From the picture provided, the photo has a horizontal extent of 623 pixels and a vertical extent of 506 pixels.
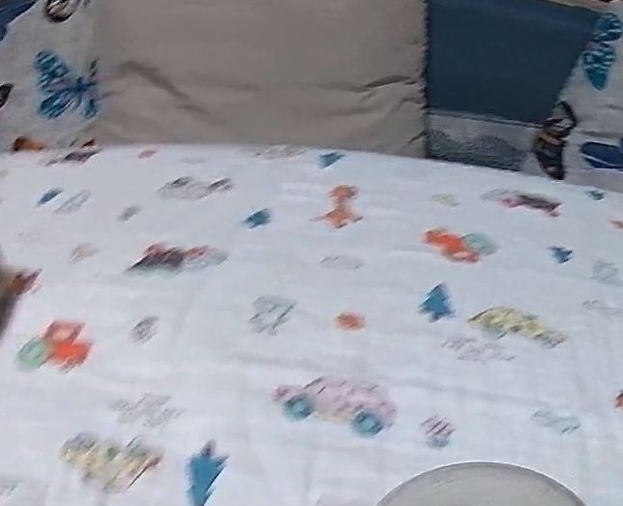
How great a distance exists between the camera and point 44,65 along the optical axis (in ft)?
3.475

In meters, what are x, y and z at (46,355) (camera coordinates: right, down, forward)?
(-0.144, 0.044, 0.297)

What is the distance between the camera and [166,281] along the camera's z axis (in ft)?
1.112

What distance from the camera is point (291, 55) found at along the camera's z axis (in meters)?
0.980

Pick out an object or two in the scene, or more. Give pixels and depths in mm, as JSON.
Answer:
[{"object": "patterned bedsheet", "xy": [383, 308], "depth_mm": 319}]

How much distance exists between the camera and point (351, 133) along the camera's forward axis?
1002mm

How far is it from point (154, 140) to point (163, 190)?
607mm

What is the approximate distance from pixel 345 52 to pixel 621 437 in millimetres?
860

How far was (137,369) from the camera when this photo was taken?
28.6cm

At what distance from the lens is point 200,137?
0.990 m

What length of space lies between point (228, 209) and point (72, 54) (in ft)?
2.812

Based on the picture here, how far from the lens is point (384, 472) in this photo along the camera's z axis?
0.233 m

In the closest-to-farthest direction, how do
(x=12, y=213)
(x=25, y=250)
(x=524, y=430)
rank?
(x=524, y=430) → (x=25, y=250) → (x=12, y=213)

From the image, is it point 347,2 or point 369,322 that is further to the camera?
point 347,2

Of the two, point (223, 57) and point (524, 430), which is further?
point (223, 57)

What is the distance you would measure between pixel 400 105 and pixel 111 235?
73.8cm

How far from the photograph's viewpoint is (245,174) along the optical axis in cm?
44.1

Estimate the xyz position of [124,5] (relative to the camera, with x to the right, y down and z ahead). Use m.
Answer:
(-0.360, -0.464, 0.991)
